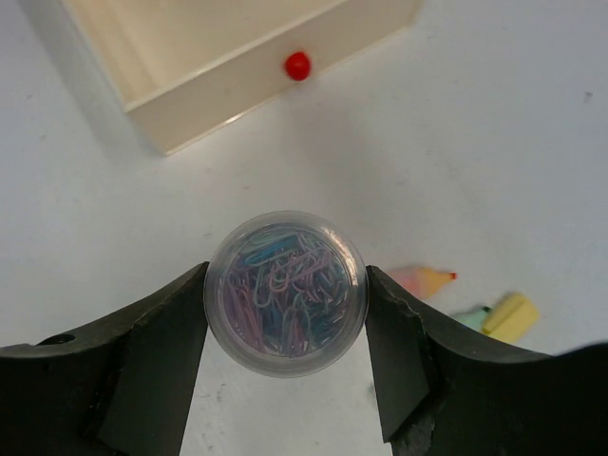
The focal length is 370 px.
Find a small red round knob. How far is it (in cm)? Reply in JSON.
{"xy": [298, 66], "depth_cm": 24.9}
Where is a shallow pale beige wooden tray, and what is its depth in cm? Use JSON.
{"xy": [233, 57], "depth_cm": 21.1}
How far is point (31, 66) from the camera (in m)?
0.28
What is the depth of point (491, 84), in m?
0.30
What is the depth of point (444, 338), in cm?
7.8
